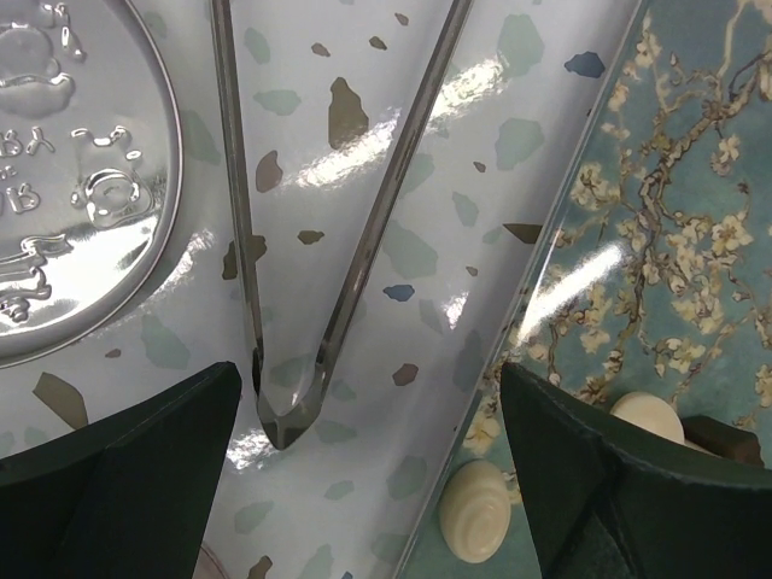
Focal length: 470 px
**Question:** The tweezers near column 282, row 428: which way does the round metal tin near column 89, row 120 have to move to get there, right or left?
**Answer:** right

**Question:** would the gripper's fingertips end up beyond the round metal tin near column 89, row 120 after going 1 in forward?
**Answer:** No

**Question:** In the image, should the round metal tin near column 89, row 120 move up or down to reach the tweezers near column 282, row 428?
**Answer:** down

